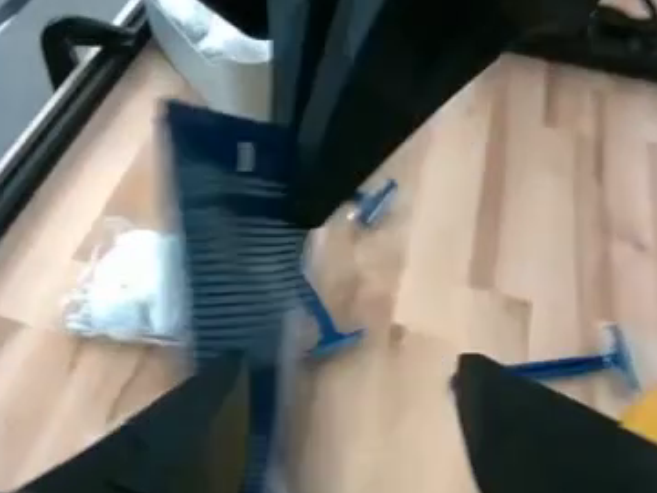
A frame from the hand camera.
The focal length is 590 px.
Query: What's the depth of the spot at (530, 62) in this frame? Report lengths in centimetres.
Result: Close to 56.6 centimetres.
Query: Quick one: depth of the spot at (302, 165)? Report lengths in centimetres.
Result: The camera is 13.5 centimetres from the spot at (302, 165).
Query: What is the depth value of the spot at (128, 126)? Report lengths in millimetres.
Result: Approximately 473 millimetres.
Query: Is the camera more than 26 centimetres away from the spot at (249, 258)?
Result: no
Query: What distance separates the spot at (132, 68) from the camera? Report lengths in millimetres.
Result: Roughly 515 millimetres from the viewpoint.
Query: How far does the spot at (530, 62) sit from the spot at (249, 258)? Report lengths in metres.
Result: 0.514 metres or so.
